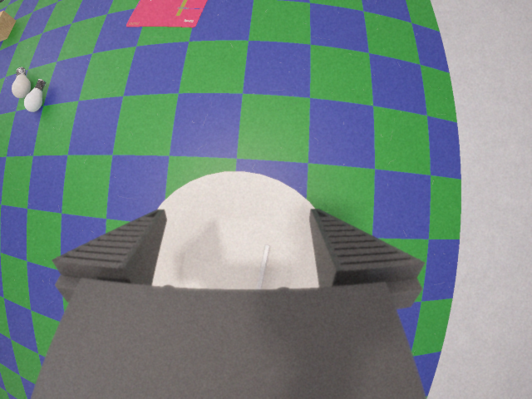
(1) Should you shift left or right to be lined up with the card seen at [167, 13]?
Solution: Should be left.
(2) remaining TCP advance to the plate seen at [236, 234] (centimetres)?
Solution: That'd be 6.3 centimetres.
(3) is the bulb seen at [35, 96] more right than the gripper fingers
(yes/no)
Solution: no
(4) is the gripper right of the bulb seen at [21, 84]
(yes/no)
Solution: yes
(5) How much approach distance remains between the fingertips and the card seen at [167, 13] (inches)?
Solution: That'd be 8.2 inches.
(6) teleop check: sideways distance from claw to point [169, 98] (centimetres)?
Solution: Around 7.1 centimetres to the left.
